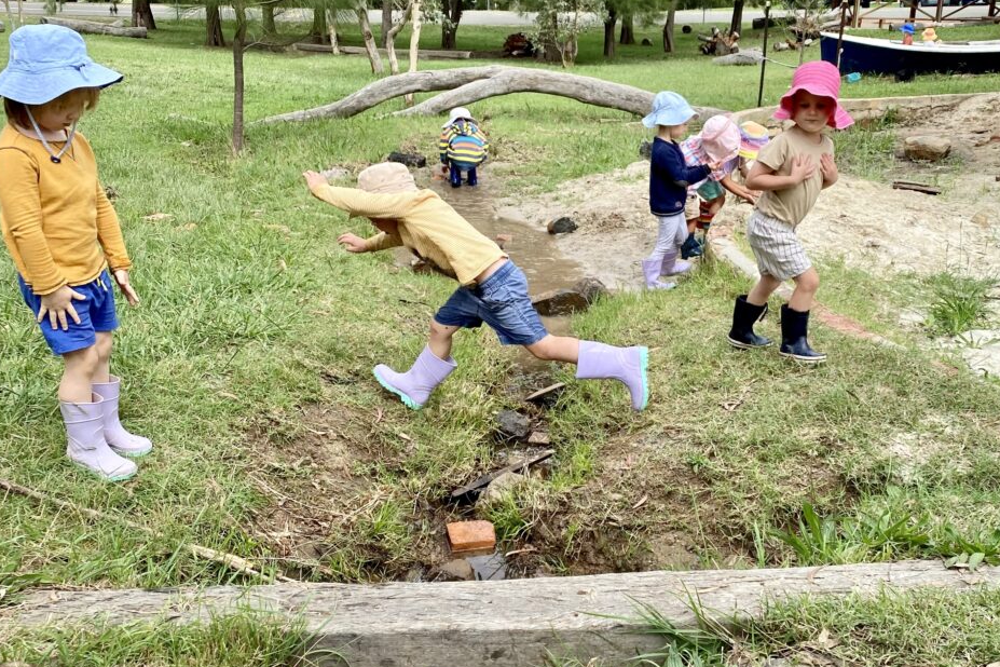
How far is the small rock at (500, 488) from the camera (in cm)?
396.9
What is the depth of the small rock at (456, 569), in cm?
351.2
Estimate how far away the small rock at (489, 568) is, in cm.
355.3
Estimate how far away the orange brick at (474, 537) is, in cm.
360.5
